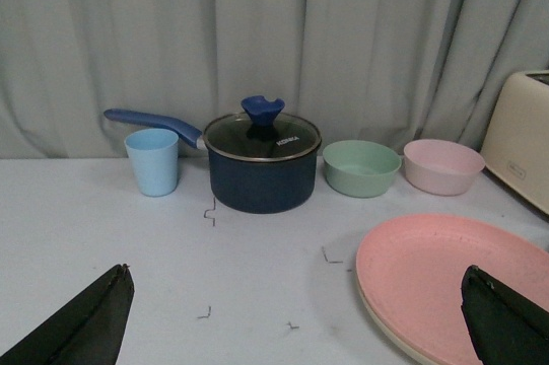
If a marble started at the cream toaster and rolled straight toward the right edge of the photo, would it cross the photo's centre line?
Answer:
No.
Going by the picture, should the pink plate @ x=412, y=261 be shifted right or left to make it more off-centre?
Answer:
Right.
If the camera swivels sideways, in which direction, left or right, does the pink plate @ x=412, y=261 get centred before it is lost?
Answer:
Right.
